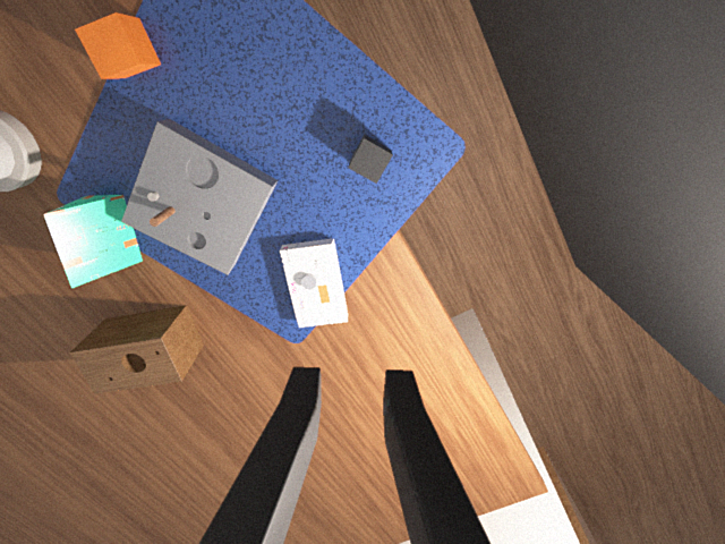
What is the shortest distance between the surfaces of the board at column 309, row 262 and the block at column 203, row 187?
41 millimetres
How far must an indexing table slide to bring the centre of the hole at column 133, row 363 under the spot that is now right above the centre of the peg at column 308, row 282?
233 millimetres
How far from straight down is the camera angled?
26°
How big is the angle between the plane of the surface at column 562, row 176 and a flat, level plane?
90°
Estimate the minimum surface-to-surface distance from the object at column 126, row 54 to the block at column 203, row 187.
51 millimetres
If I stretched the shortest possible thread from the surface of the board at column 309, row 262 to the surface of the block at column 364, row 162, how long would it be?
93 millimetres
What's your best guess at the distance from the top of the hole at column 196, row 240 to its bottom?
6 millimetres
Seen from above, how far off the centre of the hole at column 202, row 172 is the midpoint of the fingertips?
175 millimetres
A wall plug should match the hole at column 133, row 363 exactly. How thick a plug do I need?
30 millimetres
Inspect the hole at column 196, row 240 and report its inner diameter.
22 millimetres
